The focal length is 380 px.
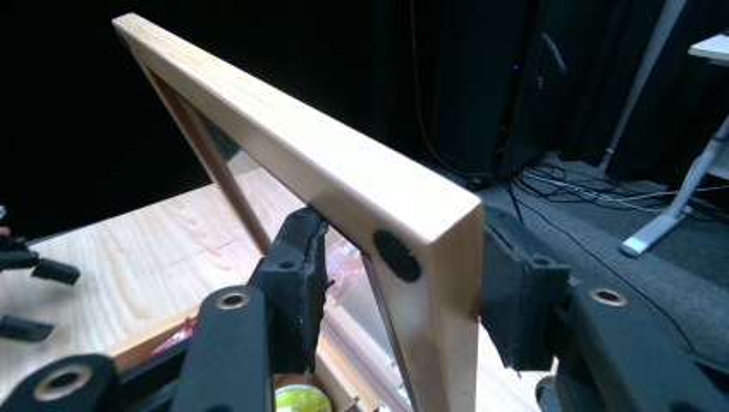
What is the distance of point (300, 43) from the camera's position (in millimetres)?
1273

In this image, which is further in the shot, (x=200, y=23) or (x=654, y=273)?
(x=654, y=273)

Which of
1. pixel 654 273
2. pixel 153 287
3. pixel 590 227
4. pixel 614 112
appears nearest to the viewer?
pixel 153 287

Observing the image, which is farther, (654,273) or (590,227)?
(590,227)

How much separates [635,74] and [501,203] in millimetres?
832

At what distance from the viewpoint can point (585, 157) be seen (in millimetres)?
1970

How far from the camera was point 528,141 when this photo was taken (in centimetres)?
173.3

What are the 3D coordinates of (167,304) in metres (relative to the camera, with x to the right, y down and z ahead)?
(-0.216, 0.109, 0.409)

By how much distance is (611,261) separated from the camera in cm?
138.9

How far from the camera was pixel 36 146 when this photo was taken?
3.113ft

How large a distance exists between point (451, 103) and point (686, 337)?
3.695 feet

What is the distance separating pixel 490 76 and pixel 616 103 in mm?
759

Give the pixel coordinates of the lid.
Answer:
(282, 146)

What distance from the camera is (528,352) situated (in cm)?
7.6

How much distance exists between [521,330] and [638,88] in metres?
2.085

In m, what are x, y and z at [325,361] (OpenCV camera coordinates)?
(-0.028, 0.116, 0.277)

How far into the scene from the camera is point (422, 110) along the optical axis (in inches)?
64.49

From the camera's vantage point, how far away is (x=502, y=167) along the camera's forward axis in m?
1.681
